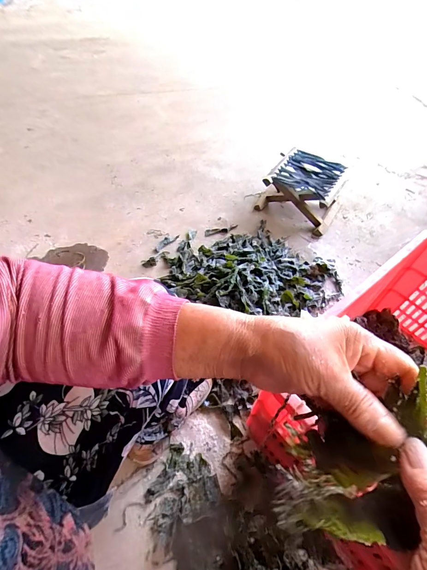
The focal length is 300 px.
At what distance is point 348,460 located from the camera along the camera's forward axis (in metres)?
0.197

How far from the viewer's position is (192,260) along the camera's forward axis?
87.9 centimetres

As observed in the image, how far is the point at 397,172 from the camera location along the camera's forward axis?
132.0 cm

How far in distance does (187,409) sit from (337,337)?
0.474 meters

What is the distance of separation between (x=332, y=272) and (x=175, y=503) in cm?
69.7

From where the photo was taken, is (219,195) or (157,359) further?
(219,195)

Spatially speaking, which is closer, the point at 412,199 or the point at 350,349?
the point at 350,349

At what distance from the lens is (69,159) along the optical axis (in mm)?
1206

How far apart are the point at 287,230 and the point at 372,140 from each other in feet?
2.629

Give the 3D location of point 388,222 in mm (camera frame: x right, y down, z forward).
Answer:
(639, -229, 1101)

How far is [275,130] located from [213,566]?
1.481 metres

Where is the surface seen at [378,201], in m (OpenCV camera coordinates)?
(0.652, -0.329, 1.189)

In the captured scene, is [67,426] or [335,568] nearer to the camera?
[67,426]

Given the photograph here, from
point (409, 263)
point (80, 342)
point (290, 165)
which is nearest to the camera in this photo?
point (80, 342)

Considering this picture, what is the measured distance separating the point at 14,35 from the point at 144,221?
5.884 feet

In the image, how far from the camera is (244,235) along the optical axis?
97.1cm

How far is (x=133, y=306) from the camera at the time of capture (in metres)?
0.214

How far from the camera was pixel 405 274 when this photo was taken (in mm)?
714

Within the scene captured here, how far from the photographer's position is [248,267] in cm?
76.4

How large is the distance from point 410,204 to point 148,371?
1.331 metres

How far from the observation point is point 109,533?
1.678 feet

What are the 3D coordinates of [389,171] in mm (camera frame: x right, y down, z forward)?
(775, -501, 1325)

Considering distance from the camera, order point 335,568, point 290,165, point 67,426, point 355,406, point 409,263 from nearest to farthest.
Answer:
point 355,406 → point 67,426 → point 335,568 → point 409,263 → point 290,165
